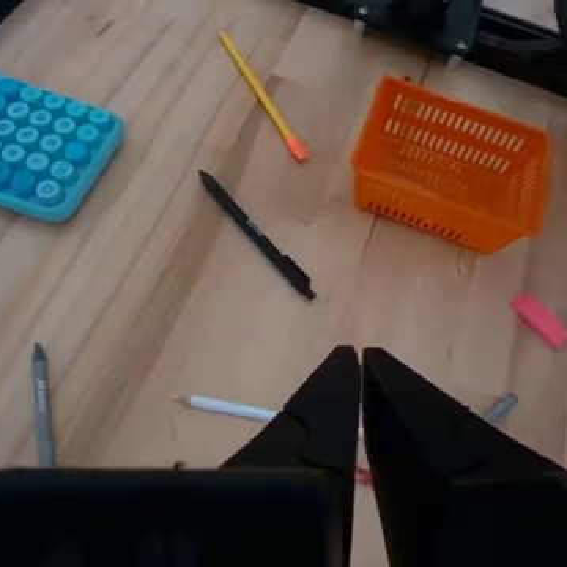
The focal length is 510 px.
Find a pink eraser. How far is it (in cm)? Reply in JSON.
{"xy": [539, 315], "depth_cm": 41.2}
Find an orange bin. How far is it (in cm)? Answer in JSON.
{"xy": [451, 163], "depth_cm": 47.5}
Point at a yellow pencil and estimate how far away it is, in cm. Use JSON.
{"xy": [293, 142], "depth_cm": 45.0}
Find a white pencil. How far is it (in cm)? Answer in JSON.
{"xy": [202, 402], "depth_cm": 34.1}
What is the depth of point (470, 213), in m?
0.39
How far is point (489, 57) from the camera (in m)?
0.54
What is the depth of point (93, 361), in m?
0.34
